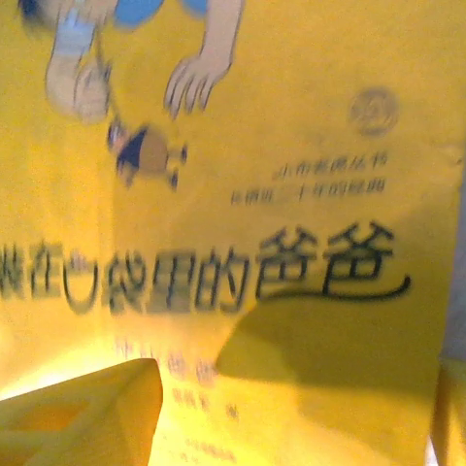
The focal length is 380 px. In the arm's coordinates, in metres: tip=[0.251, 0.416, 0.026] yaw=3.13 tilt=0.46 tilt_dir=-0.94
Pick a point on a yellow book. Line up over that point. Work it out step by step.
Yellow book: pixel (217, 182)
Going straight down, the gripper lands at: (290, 378)
Offset right in the image: about -0.018 m
Offset up in the image: about 0.048 m
Image right, in the arm's axes = (cos(yaw), sin(yaw)) = (cos(3.13), sin(3.13)) = (-1.000, 0.012)
Image up, in the arm's axes = (-sin(yaw), cos(yaw)) = (-0.012, -1.000)
Move = offset right * image right + offset up * image up = -0.018 * (-1.000, 0.012) + 0.048 * (-0.012, -1.000) = (0.017, -0.048) m
Target = tip + move = (0.251, 0.416) + (0.017, -0.048) = (0.268, 0.368) m
Distance to move = sqrt(0.017^2 + (-0.048)^2) = 0.051 m
Lined up before moving (within 0.02 m)? 0.051 >= 0.02, so no
